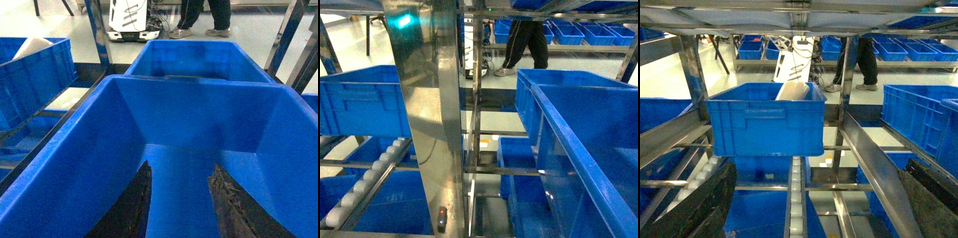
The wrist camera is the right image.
How far ahead of the fingertips, in the direction they point, is the white-roller rail seen at (795, 197) (centimetres)? Leave out the unit.
21.7

Compute the x-y correction (end-effector frame, no approach) needed to point the gripper at the white-roller rail seen at (795, 197). Report lengths in centimetres.
left by 2.2, down by 28.7

am i left of the blue crate seen at (765, 119)
no

